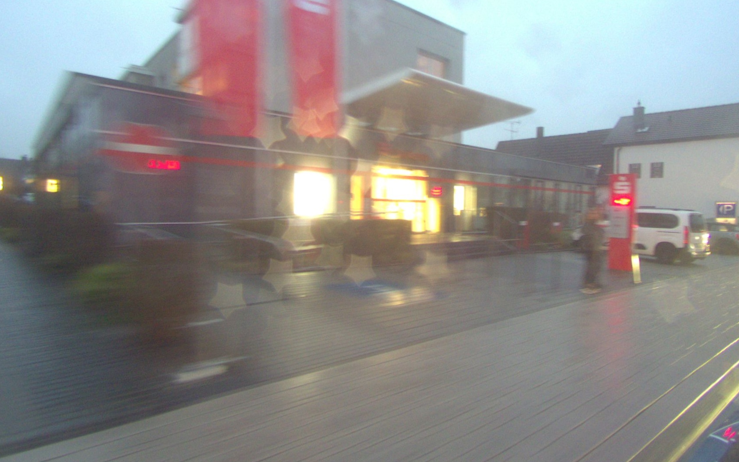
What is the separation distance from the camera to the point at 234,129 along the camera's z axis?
8882mm

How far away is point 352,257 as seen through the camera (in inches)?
451

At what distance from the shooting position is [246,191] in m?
12.0

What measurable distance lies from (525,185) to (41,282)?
756 inches

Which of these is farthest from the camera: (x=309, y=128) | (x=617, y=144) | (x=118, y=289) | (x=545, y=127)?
(x=545, y=127)

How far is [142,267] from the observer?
423cm

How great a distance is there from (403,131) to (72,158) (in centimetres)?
1421

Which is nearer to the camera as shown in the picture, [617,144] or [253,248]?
[253,248]

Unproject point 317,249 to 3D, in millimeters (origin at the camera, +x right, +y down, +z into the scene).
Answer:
(-1243, 424, 10412)

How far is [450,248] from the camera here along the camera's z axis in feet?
42.8

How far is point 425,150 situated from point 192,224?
901 centimetres

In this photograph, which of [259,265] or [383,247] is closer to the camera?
[259,265]

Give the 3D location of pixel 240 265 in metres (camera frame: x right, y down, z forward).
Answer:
(-2.56, 0.65, 8.66)

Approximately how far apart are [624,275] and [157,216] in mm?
11377

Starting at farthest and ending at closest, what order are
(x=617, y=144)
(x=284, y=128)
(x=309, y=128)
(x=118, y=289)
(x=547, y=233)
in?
1. (x=617, y=144)
2. (x=547, y=233)
3. (x=284, y=128)
4. (x=309, y=128)
5. (x=118, y=289)

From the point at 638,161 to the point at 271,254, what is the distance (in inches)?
1109

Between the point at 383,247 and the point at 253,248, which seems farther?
the point at 383,247

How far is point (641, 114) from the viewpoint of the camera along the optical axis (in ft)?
101

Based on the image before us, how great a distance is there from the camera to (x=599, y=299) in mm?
7681

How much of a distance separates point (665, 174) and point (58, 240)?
31666mm

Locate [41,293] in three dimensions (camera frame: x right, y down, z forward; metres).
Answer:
(-5.18, 0.94, 6.94)

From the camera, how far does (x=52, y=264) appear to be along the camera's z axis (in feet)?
29.7

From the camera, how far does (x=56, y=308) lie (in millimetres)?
6039
